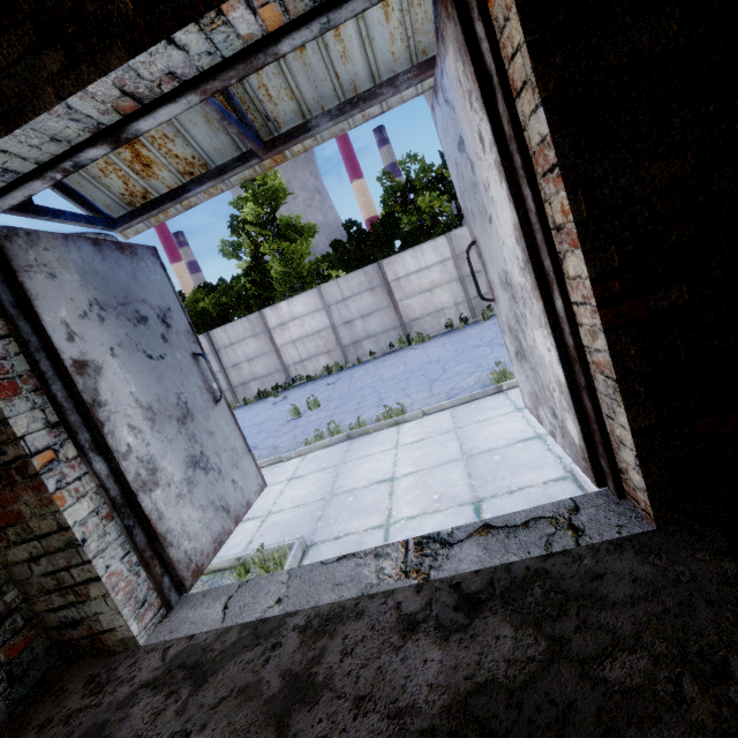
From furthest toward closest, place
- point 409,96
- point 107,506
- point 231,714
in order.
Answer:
point 409,96, point 107,506, point 231,714

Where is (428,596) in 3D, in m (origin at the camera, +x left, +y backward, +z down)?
(-0.24, -1.48, 0.91)

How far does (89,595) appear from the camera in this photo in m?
1.81

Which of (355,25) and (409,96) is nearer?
(355,25)

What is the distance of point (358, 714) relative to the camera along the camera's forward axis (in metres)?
1.15

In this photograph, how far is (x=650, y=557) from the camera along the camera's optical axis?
1.29 m

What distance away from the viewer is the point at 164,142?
2.71 metres

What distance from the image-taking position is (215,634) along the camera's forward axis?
1.73 meters

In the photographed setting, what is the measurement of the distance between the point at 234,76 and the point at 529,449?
14.7 feet

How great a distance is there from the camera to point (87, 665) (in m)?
1.85

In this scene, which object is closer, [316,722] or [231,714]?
[316,722]

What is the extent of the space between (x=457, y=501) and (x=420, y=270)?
40.9 feet

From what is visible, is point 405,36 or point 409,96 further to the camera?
point 409,96

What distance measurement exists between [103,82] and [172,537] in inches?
85.6

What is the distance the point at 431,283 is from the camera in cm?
1529

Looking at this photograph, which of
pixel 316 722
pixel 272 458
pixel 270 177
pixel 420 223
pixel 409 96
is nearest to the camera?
pixel 316 722

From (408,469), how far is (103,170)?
4.56m

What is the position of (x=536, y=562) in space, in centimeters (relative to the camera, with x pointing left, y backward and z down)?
(-66, -144, 76)

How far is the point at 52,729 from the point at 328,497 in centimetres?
383

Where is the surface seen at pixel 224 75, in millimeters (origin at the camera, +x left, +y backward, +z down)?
(558, -1424, -1132)

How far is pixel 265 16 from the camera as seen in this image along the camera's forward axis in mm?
1274

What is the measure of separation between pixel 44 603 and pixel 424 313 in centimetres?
1481

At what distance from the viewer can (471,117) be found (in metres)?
1.62
